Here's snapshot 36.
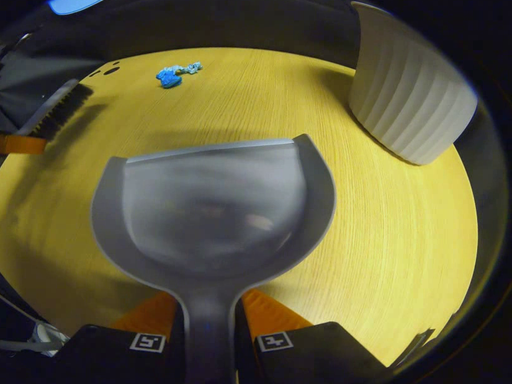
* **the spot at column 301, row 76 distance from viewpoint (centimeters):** 32.3
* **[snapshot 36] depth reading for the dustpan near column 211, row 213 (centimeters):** 16.4
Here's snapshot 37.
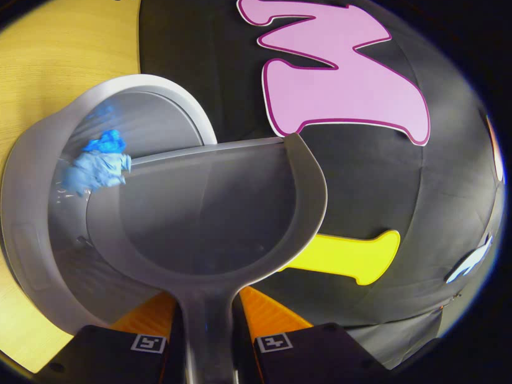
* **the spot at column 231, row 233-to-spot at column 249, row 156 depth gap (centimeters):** 2.8
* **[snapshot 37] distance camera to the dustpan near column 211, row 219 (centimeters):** 16.5
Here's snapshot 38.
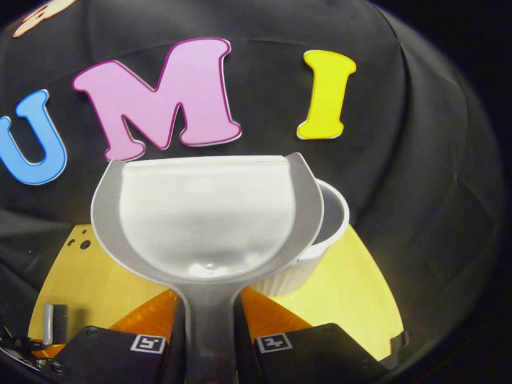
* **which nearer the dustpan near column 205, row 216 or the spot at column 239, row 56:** dustpan near column 205, row 216
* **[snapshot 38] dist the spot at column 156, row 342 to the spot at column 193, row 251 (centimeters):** 10.2
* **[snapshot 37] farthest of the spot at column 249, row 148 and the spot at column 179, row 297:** spot at column 249, row 148
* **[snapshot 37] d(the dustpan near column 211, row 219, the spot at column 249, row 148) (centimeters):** 8.7
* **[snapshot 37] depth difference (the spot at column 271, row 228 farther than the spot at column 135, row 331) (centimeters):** 10.8
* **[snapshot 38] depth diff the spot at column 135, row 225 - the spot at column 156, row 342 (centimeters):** 9.9
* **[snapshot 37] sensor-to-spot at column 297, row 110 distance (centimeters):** 34.7
